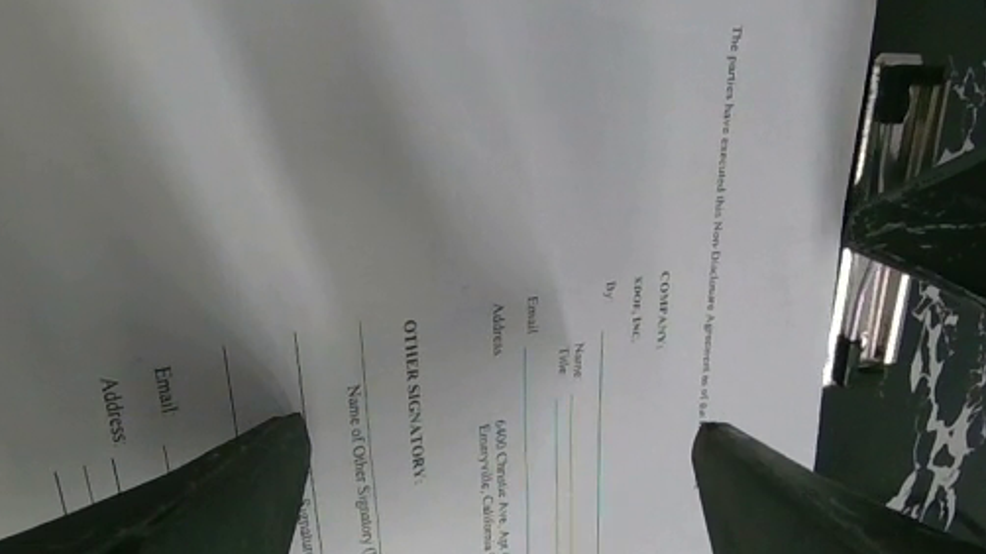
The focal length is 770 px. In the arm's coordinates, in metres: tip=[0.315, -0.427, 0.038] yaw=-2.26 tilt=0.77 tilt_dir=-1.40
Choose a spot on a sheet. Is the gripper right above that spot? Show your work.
Sheet: at (452, 162)
Going straight down, the gripper lands at: (439, 401)
Gap right in the image ≈ 0.003 m
Gap up in the image ≈ 0.052 m
Image right, in the arm's axes = (cos(yaw), sin(yaw)) = (cos(-2.26), sin(-2.26)) = (-0.636, -0.772)
Image up, in the arm's axes = (-sin(yaw), cos(yaw)) = (0.772, -0.636)
Move = gap right · image right + gap up · image up = 0.003 · (-0.636, -0.772) + 0.052 · (0.772, -0.636) = (0.038, -0.035) m
Target = tip + move = (0.315, -0.427) + (0.038, -0.035) = (0.353, -0.462) m
Distance to move = √(0.038² + (-0.035)²) = 0.052 m
Lined up (within 0.02 m)? 0.052 ≥ 0.02, so no
